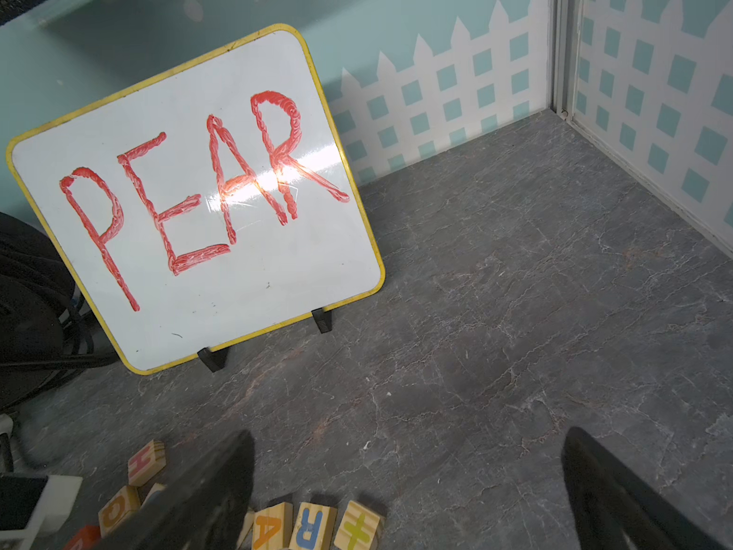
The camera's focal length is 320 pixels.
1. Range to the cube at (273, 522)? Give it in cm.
It's about 27.0 cm away.
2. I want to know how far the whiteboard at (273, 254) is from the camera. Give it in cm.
Looks like 37.1 cm.
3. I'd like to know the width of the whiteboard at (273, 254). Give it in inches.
Looks like 13.7 in.
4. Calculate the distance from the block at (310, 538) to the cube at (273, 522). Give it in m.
roughly 0.040 m
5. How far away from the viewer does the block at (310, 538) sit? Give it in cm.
25.5 cm, roughly.
